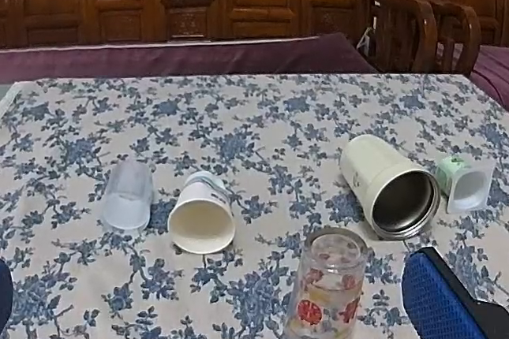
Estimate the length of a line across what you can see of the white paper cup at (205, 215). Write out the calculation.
Physical span ≈ 6.9 cm
Edges: (177, 201), (234, 230)
Span in the image = √((234 − 177)² + (230 − 201)²) = 64 px
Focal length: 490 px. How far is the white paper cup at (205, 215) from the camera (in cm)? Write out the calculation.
Distance = focal length × physical span ÷ span in the image = 490 × 6.9 ÷ 64 = 52.8 cm
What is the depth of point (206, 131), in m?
0.77
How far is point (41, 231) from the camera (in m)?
0.54
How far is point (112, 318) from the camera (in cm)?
42.5
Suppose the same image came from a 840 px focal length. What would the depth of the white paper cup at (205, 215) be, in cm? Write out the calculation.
Distance = focal length × physical span ÷ span in the image = 840 × 6.9 ÷ 64 = 90.6 cm
